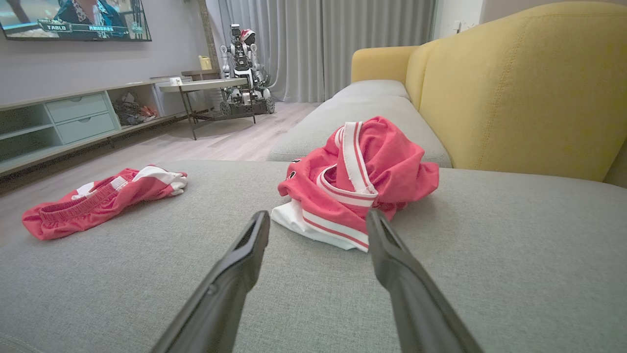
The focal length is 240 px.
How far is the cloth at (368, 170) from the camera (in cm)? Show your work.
Actual span: about 17.7 cm
Edges: (299, 233), (406, 137)
Span in the image = sqrt((406 - 299)^2 + (233 - 137)^2) = 144 px
Distance from the camera = focal length * actual span / span in the image = 240 * 17.7 / 144 = 29.5 cm
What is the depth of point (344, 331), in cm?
20.8
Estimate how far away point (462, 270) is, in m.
0.245
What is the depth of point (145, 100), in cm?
235.9
